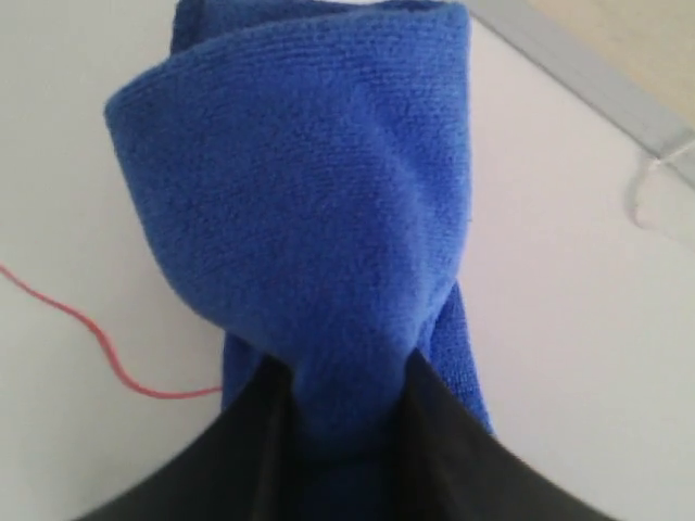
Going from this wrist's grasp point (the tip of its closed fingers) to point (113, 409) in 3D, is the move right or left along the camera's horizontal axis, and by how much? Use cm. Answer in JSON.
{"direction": "left", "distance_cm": 5.7}

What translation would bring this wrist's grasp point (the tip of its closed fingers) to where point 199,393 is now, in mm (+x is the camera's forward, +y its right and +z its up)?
(16, -36, -7)

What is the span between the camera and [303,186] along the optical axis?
86mm

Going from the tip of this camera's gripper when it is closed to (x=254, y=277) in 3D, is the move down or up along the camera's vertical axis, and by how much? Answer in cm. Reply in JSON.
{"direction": "up", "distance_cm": 2.5}

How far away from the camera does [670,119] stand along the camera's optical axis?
158mm

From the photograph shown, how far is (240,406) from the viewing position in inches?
3.14

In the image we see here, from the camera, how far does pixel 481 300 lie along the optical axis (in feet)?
0.47

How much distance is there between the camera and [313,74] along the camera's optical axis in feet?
0.27

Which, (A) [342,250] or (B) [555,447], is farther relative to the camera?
(B) [555,447]

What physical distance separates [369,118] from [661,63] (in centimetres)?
12.2

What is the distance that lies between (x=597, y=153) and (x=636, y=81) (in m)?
0.03

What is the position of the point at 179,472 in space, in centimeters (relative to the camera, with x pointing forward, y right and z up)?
(6.3, -1.9, -2.7)

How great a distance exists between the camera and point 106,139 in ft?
0.49

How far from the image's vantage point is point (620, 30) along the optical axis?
164 mm

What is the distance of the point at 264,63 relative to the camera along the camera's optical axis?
0.08 meters

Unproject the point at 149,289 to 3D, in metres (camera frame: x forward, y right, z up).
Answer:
(0.141, -0.051, -0.014)

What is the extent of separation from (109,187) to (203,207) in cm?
7.3

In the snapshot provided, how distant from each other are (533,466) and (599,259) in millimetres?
57

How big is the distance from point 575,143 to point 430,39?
0.08 metres

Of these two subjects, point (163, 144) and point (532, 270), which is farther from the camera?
point (532, 270)

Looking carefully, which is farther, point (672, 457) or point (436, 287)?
point (672, 457)

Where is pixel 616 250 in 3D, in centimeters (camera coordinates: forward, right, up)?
(14.8, 7.4, -0.3)

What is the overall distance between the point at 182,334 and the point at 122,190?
4.3 cm

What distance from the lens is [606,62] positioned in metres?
0.16

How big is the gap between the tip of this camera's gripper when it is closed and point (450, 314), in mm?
31
